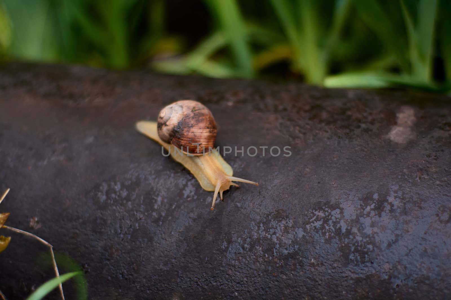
required jaw opening for the snail shell at 187,126: 3.5cm
the snail at 192,144_width: 3.0cm
line length the snail shell at 187,126 to the snail at 192,144: 1.0cm
